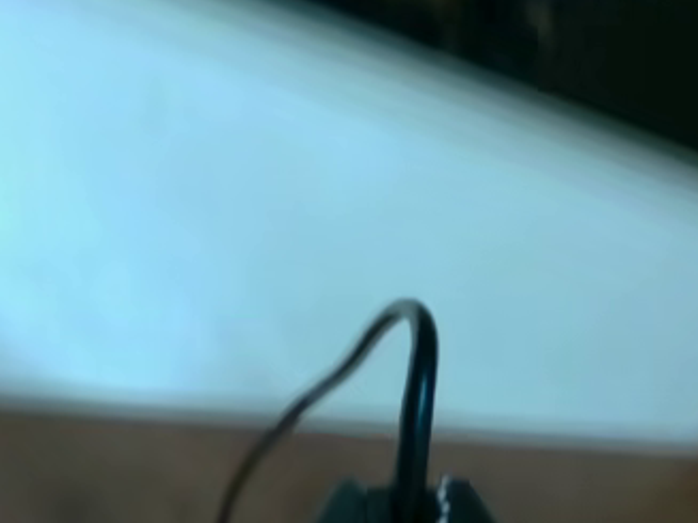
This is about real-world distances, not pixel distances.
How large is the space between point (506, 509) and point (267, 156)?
1.579ft

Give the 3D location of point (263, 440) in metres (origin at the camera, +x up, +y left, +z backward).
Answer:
(-0.175, 0.082, -0.683)

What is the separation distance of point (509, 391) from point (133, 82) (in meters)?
0.536

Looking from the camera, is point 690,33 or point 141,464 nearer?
point 141,464

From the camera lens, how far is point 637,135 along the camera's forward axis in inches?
26.18

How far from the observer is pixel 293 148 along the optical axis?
1.709 feet

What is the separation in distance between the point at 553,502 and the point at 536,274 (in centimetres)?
29.7

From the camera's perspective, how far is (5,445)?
1.879 ft

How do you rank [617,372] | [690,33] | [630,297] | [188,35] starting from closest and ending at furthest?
[188,35] → [690,33] → [630,297] → [617,372]

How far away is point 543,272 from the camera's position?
67.5cm

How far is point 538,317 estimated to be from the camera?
0.720 meters

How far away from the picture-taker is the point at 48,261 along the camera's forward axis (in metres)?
0.531

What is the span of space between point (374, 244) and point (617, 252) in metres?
0.267

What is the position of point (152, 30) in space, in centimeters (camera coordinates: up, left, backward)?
(14.3, 12.1, -44.3)

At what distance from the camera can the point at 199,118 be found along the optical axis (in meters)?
0.487

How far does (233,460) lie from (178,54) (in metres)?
0.374

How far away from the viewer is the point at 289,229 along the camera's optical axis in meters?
0.566

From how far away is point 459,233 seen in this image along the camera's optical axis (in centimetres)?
61.6

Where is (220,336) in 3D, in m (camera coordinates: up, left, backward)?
(-0.066, 0.111, -0.622)

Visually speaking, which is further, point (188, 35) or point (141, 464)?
point (141, 464)

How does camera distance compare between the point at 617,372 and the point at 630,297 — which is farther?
the point at 617,372

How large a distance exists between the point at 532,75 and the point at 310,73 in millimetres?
255

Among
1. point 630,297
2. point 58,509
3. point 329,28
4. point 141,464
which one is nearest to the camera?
point 329,28
